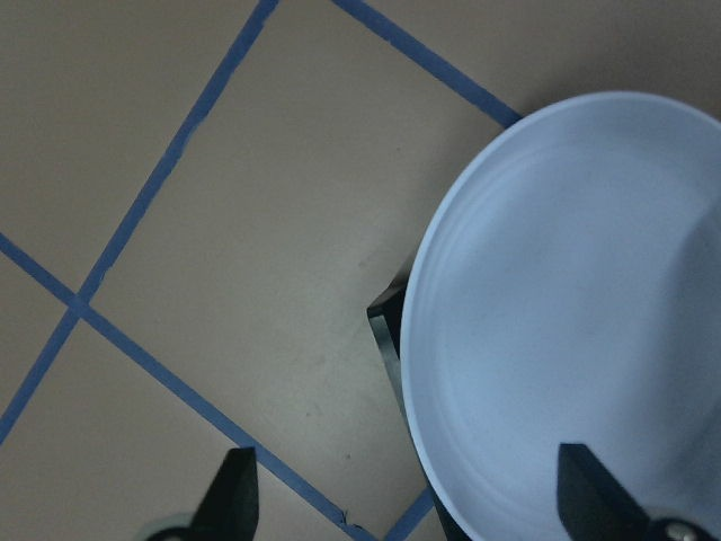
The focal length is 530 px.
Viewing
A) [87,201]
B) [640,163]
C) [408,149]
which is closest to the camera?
[640,163]

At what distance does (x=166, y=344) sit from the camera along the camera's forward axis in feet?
1.072

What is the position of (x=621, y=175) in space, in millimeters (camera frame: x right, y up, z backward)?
(114, 43, -239)

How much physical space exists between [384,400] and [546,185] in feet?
0.501

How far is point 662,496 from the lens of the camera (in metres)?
0.243

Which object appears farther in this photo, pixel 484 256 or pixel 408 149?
pixel 408 149

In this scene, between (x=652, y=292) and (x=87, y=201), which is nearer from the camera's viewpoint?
(x=652, y=292)

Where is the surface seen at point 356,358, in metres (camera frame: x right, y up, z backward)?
(-0.008, -0.053, -0.309)

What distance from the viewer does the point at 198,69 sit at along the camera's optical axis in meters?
0.301

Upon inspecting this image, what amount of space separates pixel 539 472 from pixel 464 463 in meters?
0.040

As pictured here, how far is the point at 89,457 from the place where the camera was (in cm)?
34.4

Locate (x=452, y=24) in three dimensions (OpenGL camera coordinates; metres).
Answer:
(0.043, 0.128, -0.276)

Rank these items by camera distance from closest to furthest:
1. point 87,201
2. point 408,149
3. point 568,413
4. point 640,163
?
1. point 640,163
2. point 568,413
3. point 408,149
4. point 87,201

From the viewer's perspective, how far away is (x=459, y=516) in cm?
22.0

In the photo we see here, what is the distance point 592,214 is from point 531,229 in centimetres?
3.0

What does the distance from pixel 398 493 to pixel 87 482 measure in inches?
8.13

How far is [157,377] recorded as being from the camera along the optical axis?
32.8 centimetres

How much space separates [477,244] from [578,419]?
10.2cm

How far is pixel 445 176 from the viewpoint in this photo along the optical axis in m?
0.287

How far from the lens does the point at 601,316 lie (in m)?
0.257

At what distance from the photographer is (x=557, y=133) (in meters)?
0.219

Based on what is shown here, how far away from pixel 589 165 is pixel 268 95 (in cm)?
17.4
